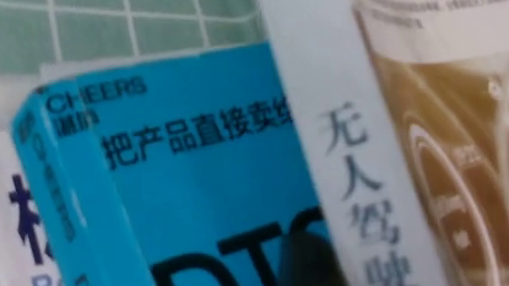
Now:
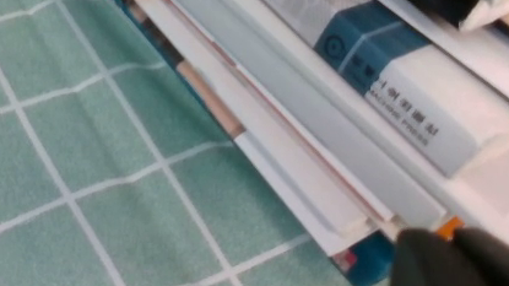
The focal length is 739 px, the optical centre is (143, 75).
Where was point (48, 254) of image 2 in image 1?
out of view
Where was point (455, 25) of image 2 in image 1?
out of view
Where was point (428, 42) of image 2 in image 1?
out of view
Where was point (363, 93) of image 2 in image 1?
out of view
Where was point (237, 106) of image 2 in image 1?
out of view
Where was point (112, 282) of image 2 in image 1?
out of view
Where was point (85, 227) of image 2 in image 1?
out of view
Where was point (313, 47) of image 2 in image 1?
out of view
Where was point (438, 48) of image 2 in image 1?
out of view
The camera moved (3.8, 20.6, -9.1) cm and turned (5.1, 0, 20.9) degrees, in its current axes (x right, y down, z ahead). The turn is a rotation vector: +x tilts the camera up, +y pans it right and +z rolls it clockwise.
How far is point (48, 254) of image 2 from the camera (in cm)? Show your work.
Same point in image 1: out of view, so can't triangulate
Estimated depth ≈ 23.1 cm
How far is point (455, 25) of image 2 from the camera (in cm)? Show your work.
Same point in image 1: out of view, so can't triangulate
Estimated depth ≈ 19.0 cm
